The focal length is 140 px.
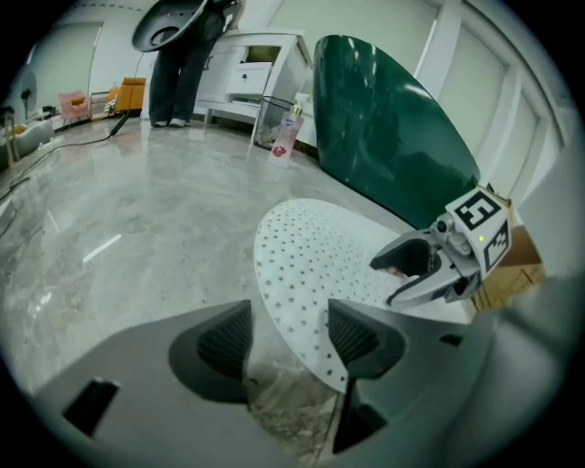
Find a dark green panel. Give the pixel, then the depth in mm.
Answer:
(385,127), 408 mm

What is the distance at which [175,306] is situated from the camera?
0.264 feet

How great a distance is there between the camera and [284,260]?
15.1 centimetres

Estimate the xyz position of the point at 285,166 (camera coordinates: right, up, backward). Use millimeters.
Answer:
(-21, 239, -460)

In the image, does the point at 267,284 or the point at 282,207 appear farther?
the point at 282,207

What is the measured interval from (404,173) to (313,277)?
0.68 meters

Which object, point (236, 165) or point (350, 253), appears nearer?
point (350, 253)

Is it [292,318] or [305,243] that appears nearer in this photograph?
[292,318]

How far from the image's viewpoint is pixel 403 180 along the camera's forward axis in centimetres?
51.4

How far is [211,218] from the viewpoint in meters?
0.16

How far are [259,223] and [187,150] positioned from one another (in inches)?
15.15

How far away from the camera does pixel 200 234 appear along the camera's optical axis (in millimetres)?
139

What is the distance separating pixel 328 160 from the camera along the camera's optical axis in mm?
643

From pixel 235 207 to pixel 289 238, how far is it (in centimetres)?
9.6

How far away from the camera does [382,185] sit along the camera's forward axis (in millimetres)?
566

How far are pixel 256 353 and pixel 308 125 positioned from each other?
1340mm

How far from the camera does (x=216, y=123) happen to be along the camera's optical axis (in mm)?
1230

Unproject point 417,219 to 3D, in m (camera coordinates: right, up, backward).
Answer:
(0.713, 0.080, -0.619)
